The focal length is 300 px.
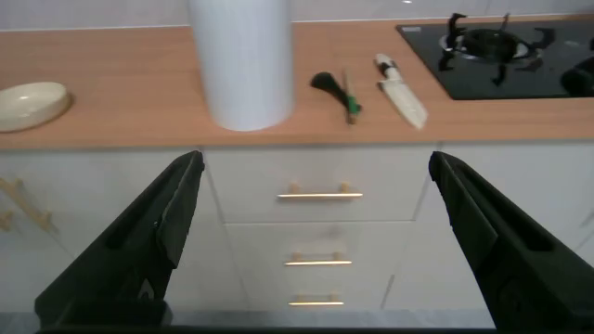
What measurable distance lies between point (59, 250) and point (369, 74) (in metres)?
0.84

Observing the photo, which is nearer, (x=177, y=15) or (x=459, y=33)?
(x=459, y=33)

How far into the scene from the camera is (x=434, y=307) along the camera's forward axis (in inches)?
35.27

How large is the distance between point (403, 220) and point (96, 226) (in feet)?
2.15

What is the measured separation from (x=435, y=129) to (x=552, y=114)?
206mm

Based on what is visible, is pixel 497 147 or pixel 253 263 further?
pixel 253 263

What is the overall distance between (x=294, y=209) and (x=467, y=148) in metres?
0.32

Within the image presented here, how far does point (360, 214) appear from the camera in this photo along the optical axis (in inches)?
23.87

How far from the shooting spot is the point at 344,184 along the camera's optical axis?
0.55 meters

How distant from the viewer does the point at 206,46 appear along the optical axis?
16.09 inches

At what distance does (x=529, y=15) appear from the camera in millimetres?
805

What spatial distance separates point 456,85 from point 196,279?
2.509 ft

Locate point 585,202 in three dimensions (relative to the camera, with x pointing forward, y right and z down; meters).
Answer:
(0.557, 0.543, 0.070)

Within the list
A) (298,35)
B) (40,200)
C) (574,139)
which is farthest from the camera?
(298,35)

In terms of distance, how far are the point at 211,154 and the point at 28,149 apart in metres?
0.31

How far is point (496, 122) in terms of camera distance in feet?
1.55

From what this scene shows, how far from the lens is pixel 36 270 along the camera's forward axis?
2.692ft

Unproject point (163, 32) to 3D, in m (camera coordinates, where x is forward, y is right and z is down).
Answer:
(0.800, -0.349, -0.354)

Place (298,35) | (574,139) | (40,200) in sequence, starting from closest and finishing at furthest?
(574,139) → (40,200) → (298,35)

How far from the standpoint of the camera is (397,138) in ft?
1.52

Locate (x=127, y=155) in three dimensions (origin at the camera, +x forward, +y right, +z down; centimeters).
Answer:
(51.0, -28.4, -1.7)

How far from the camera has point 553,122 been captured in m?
0.47
